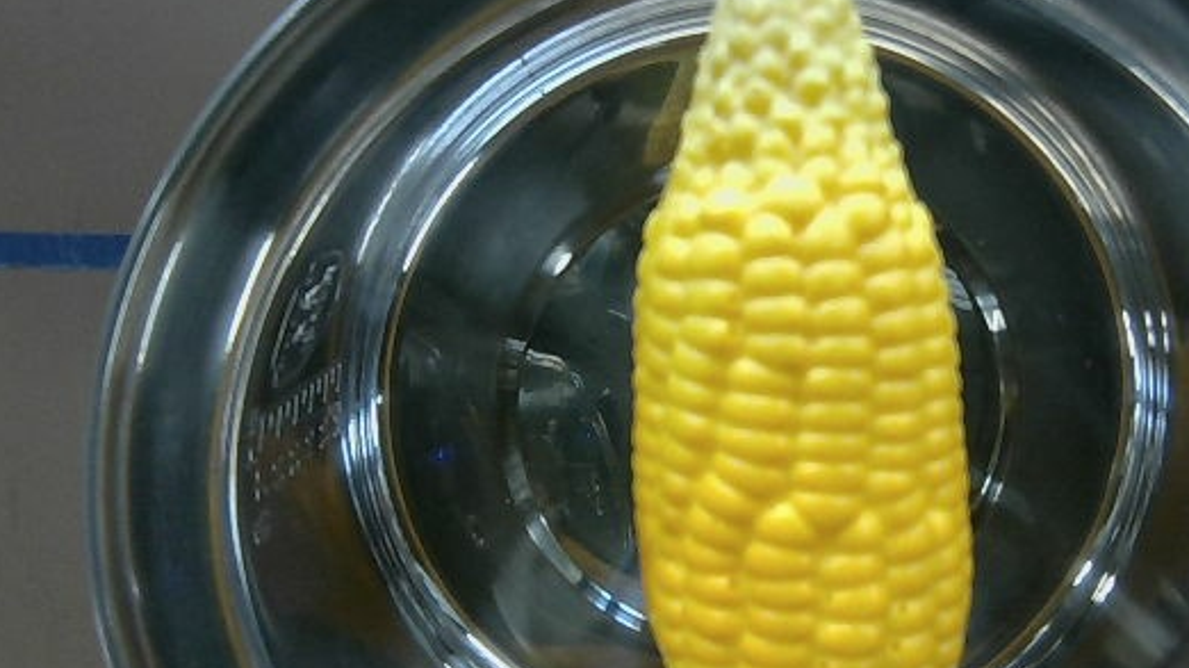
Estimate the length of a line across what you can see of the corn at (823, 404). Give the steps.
Physical size ≈ 4.3 cm
Opposite edges: (636, 413), (959, 399)
Size in pixels = √((959 - 636)² + (413 - 399)²) = 323 px
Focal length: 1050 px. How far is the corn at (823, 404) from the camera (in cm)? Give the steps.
Distance = focal length · physical size / size in pixels = 1050 · 4.3 / 323 = 14.0 cm
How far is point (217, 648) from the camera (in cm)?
18.9
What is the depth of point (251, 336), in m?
0.183
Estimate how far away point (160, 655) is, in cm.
18.2
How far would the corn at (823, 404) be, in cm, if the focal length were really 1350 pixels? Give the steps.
Distance = focal length · physical size / size in pixels = 1350 · 4.3 / 323 = 18.0 cm
